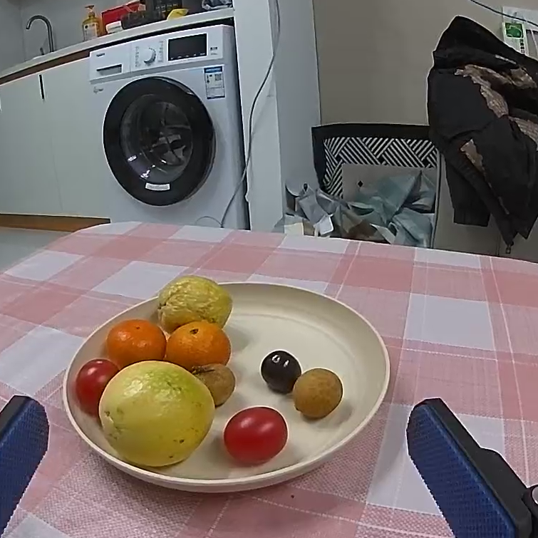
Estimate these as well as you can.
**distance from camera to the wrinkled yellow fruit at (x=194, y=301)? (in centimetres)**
It's roughly 29.1 cm from the lens.

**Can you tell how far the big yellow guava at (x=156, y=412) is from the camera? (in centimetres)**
The camera is 18.7 cm from the big yellow guava at (x=156, y=412).

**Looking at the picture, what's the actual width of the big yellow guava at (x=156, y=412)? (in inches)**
About 2.1 in.

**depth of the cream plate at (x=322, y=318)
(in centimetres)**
Roughly 30.1 cm from the viewpoint.

